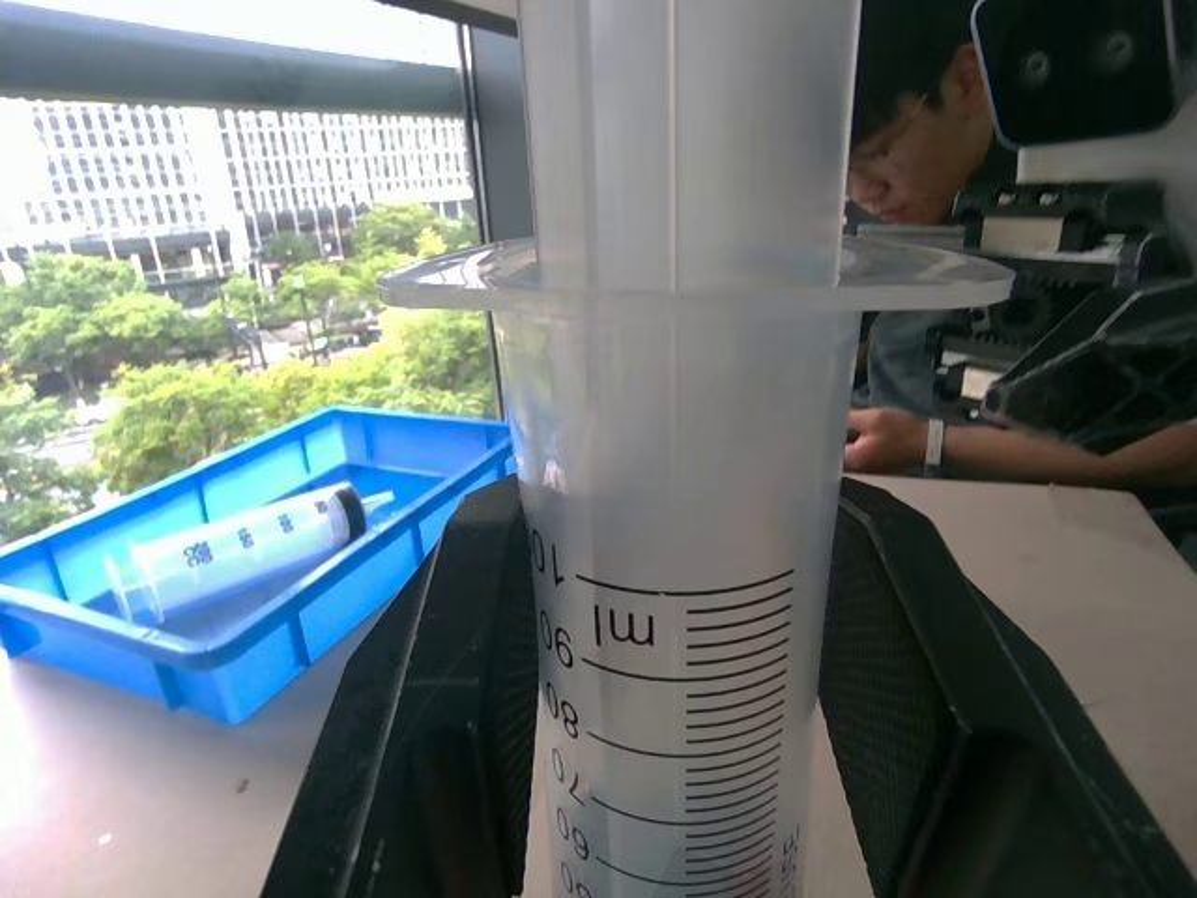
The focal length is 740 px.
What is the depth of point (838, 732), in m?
0.083
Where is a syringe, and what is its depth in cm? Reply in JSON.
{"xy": [180, 571], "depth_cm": 41.9}
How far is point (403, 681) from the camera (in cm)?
6.2
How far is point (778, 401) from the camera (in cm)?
6.9
